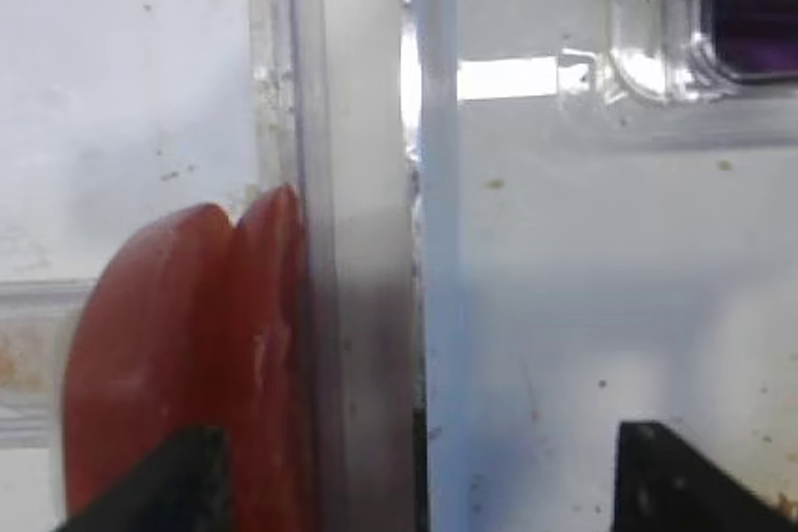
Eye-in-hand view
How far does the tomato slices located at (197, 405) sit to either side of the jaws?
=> left: 3.4 cm
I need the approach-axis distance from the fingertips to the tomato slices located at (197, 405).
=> 2.3 cm
